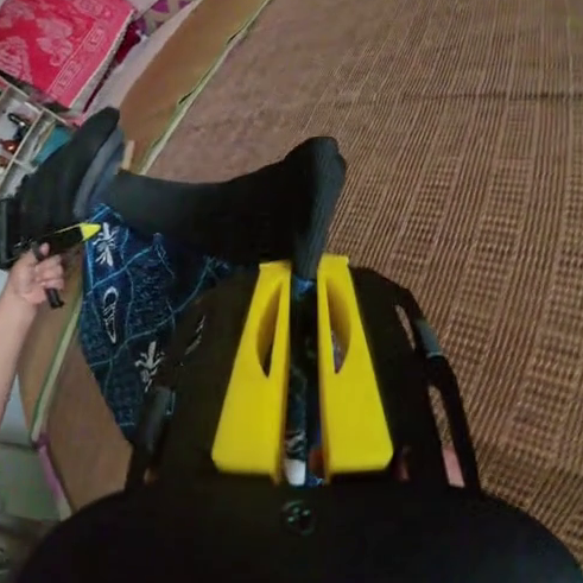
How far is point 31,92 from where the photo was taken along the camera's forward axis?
201.4 cm

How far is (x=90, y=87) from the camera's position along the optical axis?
223.9 centimetres

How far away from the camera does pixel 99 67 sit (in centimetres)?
215.9

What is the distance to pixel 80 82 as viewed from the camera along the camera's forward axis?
2136 mm

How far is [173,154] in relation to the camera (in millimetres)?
690

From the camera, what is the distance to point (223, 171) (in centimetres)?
53.7
